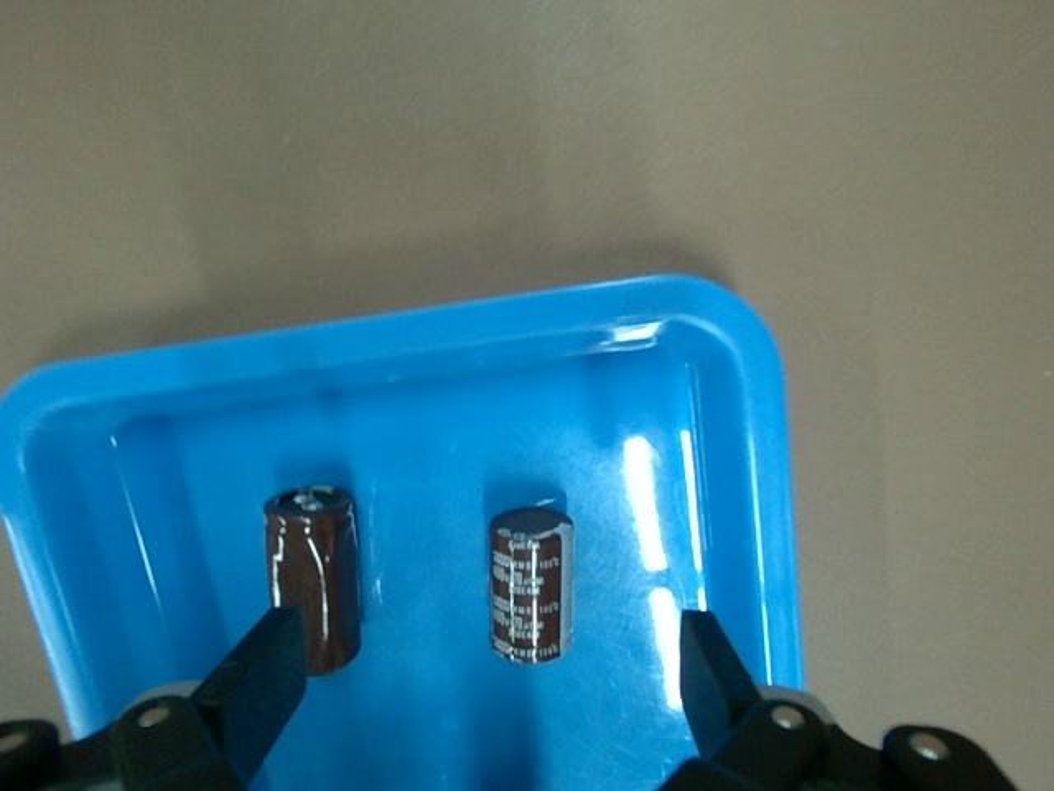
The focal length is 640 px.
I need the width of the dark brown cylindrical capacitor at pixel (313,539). 30 mm.
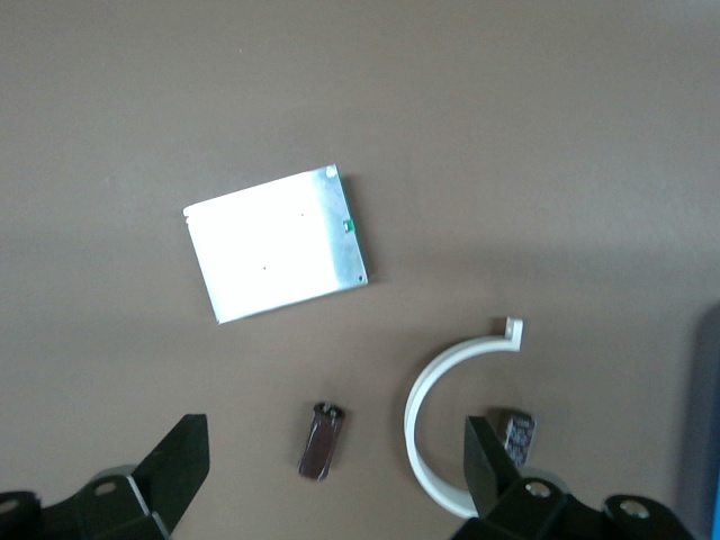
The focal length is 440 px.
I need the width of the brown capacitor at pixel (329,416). 25 mm.
